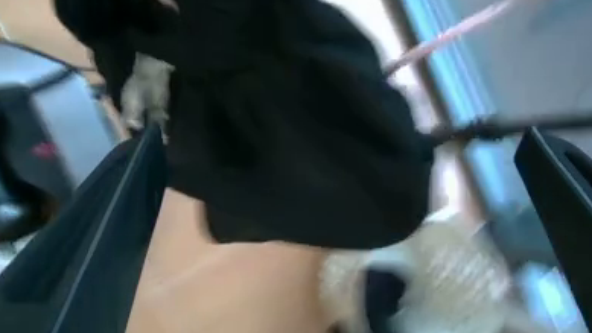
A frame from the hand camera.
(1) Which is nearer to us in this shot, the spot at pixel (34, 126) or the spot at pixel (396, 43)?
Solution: The spot at pixel (34, 126)
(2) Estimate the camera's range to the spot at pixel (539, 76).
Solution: 120.2 cm
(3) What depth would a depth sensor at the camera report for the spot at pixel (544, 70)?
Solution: 118.1 cm
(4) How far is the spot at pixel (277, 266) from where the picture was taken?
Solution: 125.4 cm
